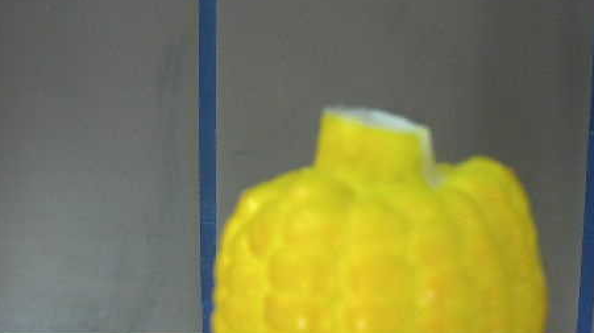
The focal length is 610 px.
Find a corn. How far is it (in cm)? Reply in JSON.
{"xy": [378, 316], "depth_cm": 10.1}
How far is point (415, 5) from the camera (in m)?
0.356
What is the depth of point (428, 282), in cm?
10.2
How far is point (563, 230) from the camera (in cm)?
37.7
